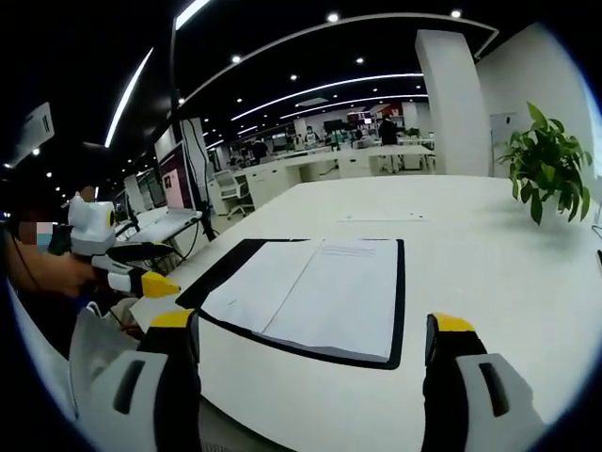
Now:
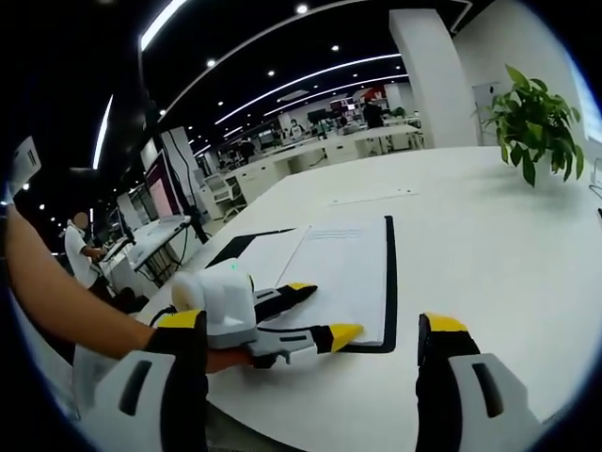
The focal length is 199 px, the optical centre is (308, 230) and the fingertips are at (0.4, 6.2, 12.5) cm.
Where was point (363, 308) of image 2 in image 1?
[371, 327]
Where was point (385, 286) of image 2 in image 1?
[393, 308]
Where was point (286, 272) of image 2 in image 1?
[298, 284]
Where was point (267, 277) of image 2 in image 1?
[278, 286]
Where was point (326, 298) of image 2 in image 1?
[336, 315]
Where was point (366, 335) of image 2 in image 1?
[373, 351]
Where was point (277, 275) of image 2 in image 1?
[288, 285]
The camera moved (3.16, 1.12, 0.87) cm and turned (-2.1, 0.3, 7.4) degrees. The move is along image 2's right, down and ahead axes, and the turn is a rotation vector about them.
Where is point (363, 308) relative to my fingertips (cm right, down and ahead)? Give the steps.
In image 1: (371, 327)
Lens distortion: too large to triangulate
Depth ≈ 23.9 cm
Right of the camera ≈ 7.1 cm
Down from the camera ≈ 10.1 cm
From the fingertips = (right, down, depth) - fingertips = (7.1, 10.1, 23.9) - (0.4, 6.2, 12.5) = (6.7, 3.9, 11.4) cm
If I closed now, would that point be between the fingertips? no
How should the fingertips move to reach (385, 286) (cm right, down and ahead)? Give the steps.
In image 1: (393, 308)
Lens distortion: too large to triangulate
Depth ≈ 25.9 cm
Right of the camera ≈ 10.8 cm
Down from the camera ≈ 7.9 cm
From the fingertips = (right, down, depth) - fingertips = (10.8, 7.9, 25.9) - (0.4, 6.2, 12.5) = (10.4, 1.7, 13.4) cm
If I closed now, would that point be between the fingertips? no
